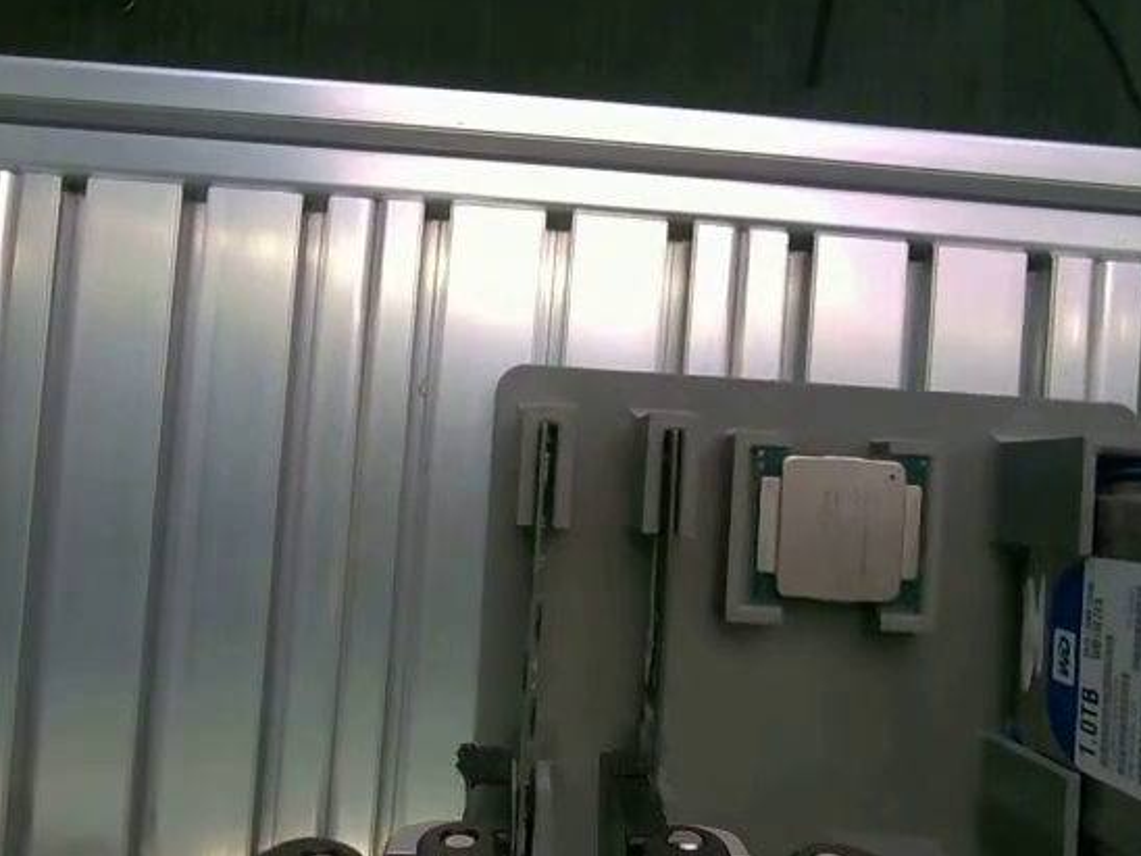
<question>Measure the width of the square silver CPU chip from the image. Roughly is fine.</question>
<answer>Measured across, the square silver CPU chip comes to 4 cm.</answer>
